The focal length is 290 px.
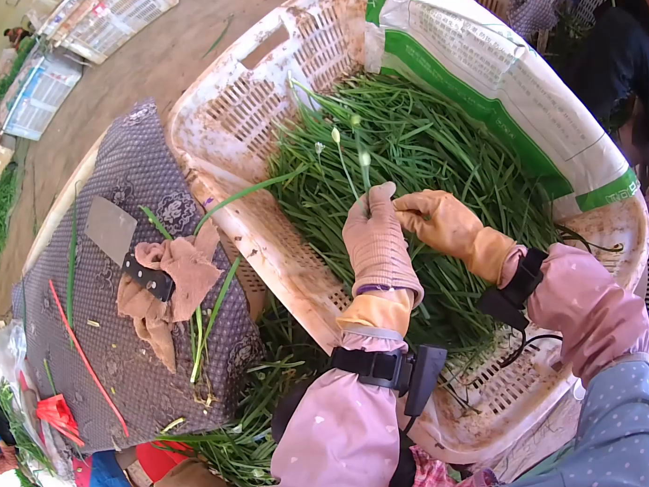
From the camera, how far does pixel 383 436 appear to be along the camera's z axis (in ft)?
0.616

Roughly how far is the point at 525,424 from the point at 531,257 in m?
0.205

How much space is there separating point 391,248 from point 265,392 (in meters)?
0.302

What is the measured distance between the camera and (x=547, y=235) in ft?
1.424

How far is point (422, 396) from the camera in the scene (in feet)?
0.745

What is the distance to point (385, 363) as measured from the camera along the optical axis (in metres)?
0.224

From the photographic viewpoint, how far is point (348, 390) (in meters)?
0.205

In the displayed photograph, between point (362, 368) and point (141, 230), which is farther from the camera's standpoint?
point (141, 230)

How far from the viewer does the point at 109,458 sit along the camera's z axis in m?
0.505

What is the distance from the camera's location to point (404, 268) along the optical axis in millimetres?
254

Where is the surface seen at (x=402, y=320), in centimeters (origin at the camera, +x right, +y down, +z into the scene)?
(7.0, 6.8, 24.6)

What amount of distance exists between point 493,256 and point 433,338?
24.5 cm

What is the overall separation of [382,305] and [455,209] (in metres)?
0.162

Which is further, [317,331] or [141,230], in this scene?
[141,230]

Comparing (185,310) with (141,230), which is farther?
(141,230)

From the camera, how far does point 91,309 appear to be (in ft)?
1.139

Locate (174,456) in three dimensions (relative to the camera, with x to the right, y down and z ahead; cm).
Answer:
(-38.4, 54.9, 51.6)

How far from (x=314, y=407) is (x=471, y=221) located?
0.267 m

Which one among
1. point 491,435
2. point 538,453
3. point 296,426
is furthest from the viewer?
point 538,453

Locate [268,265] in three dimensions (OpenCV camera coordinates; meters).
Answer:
(-0.062, 0.024, 0.316)

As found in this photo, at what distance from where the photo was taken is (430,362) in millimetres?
234

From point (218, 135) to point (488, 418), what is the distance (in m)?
0.628

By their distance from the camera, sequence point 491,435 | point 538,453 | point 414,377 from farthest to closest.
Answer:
point 538,453, point 491,435, point 414,377
